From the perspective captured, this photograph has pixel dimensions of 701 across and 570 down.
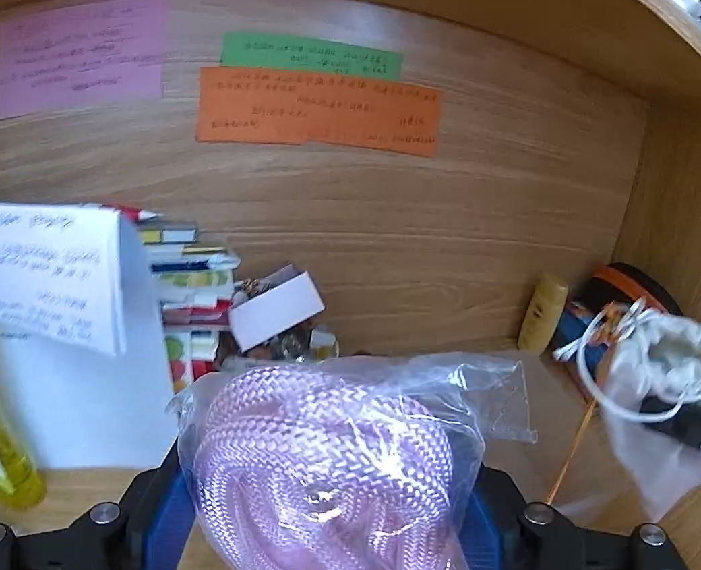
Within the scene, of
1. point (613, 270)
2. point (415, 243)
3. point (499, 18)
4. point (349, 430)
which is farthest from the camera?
point (613, 270)

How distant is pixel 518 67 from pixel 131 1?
0.348 meters

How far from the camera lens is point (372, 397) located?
86 millimetres

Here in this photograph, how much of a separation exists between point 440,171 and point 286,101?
157 millimetres

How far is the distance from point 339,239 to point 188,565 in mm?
294

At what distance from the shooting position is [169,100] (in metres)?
0.277

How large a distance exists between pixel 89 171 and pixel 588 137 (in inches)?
20.08

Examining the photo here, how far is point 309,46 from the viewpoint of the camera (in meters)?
0.290

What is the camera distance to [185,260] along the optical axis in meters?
0.258

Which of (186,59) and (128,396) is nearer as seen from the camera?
(128,396)

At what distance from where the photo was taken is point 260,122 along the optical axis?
31.0cm

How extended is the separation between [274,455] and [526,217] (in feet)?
1.412

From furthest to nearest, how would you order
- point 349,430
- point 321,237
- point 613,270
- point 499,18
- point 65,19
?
point 613,270 → point 321,237 → point 499,18 → point 65,19 → point 349,430

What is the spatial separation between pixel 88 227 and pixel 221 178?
0.189 metres

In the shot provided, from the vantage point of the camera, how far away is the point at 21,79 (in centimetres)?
21.8

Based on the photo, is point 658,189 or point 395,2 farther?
point 658,189

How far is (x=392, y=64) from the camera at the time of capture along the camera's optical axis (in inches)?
12.45

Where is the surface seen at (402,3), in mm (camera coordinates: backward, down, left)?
(-275, -227, -45)

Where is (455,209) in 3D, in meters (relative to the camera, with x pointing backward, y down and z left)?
(-0.402, -0.077, -0.106)

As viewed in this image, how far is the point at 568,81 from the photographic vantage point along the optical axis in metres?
0.369

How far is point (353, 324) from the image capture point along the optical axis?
1.390 feet

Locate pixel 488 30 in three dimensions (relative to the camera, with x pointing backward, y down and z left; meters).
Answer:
(-0.308, -0.231, -0.126)

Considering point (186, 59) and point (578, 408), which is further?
point (578, 408)
